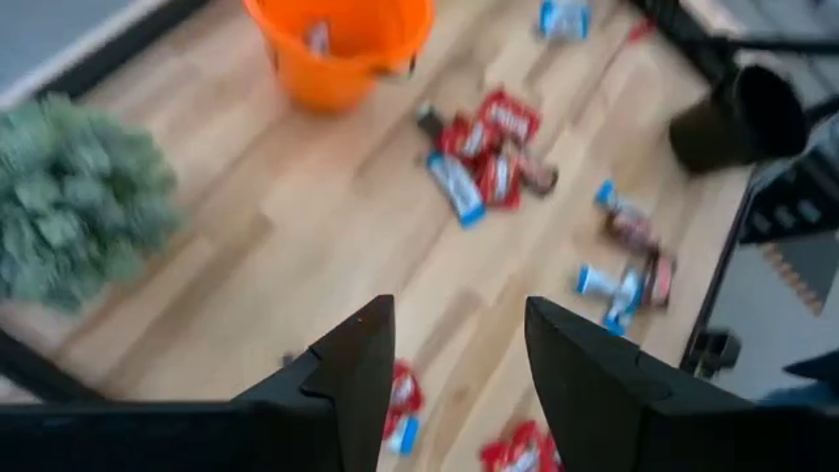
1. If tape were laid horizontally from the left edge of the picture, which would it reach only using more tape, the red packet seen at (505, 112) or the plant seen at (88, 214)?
The red packet
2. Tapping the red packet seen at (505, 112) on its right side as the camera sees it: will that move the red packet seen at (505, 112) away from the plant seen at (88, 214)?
No
